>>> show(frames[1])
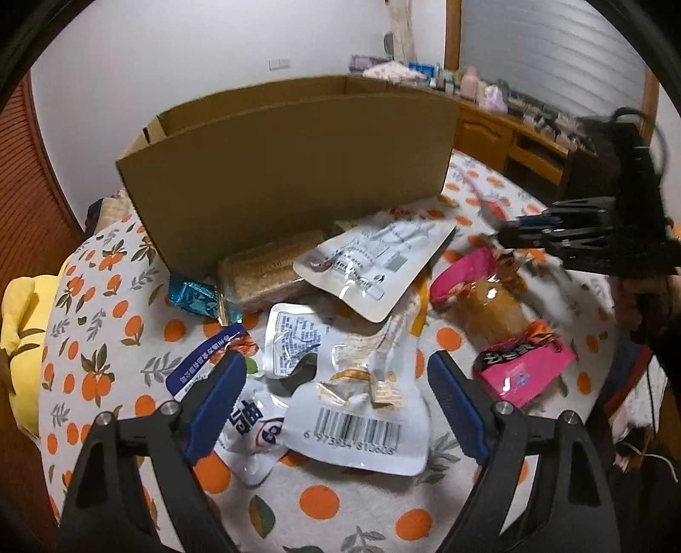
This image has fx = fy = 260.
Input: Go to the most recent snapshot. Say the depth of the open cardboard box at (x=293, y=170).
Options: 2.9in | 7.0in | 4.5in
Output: 7.0in
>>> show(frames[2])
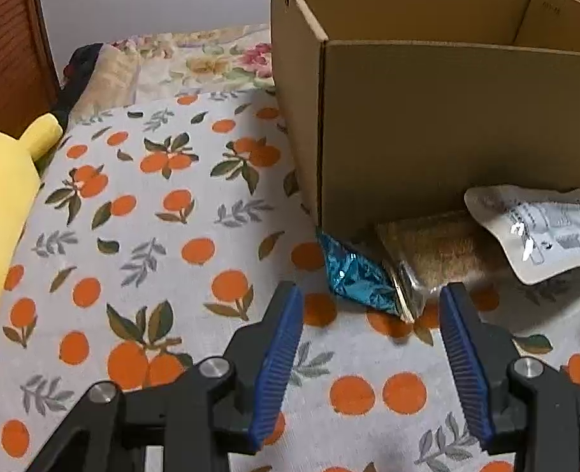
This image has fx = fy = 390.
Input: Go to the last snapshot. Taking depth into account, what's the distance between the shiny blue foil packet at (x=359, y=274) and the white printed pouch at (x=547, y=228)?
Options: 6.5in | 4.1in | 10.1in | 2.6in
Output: 4.1in
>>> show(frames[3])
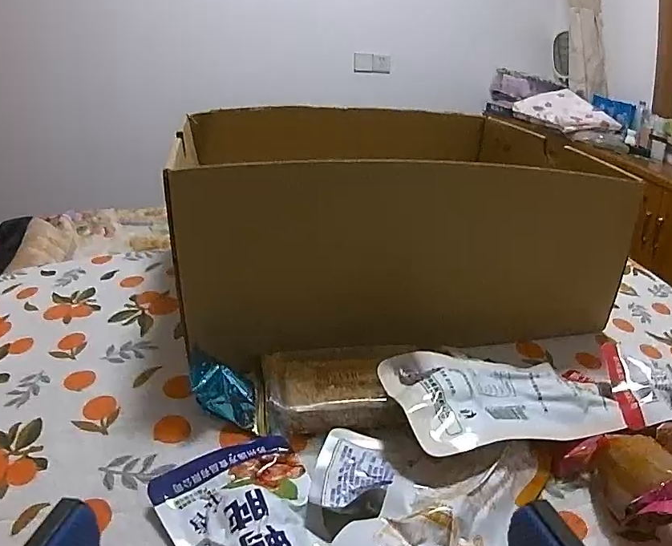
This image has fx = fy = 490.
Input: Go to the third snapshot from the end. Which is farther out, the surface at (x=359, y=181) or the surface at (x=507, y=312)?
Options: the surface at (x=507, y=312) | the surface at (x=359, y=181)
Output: the surface at (x=359, y=181)
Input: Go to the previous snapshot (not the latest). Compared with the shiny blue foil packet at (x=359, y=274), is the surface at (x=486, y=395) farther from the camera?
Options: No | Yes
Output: No
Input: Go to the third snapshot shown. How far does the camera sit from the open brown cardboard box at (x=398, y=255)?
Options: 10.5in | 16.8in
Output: 10.5in
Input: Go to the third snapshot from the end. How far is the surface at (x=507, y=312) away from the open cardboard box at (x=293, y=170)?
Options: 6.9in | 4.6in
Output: 6.9in
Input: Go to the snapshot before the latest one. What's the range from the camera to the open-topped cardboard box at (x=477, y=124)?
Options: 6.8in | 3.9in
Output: 6.8in
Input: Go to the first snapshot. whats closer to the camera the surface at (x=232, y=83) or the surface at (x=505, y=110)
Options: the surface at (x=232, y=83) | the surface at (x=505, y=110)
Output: the surface at (x=505, y=110)
